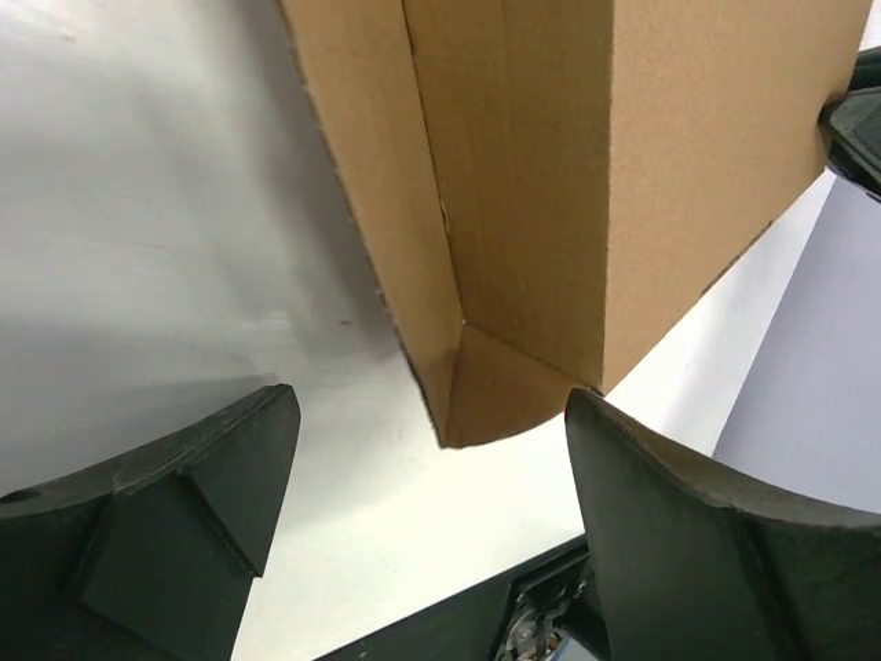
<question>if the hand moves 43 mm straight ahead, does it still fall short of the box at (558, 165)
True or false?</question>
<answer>false</answer>
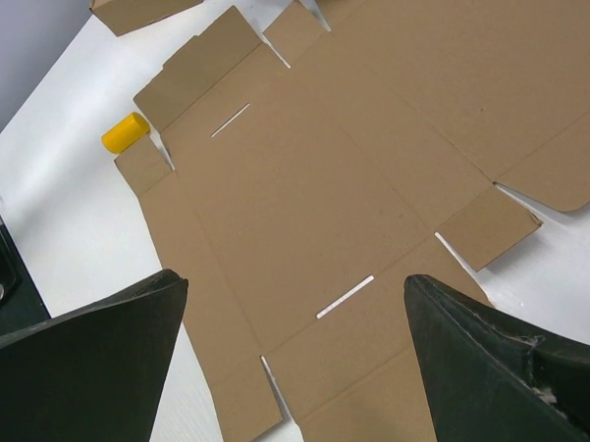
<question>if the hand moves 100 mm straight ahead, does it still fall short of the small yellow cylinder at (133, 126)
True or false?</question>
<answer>true</answer>
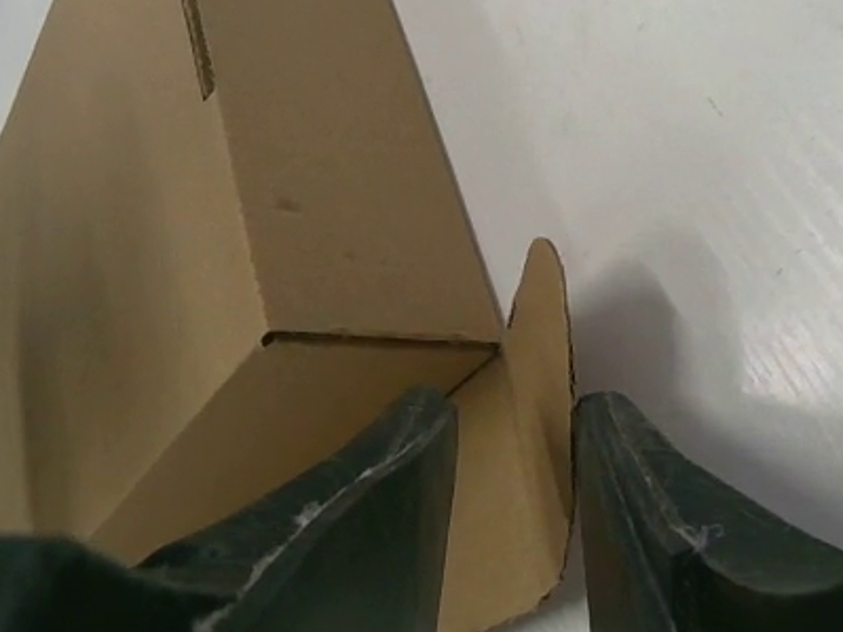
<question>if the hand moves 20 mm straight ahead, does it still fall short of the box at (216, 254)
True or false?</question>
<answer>true</answer>
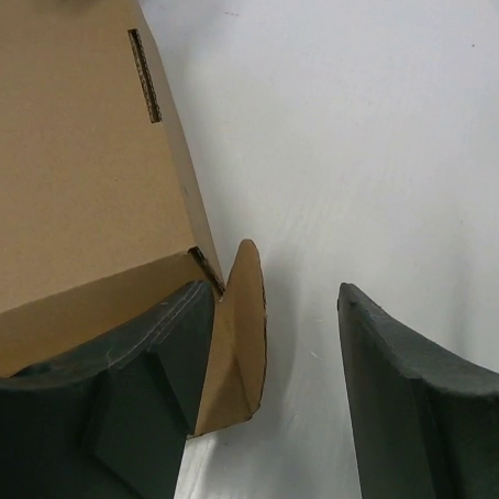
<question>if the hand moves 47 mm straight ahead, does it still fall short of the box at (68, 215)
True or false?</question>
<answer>false</answer>
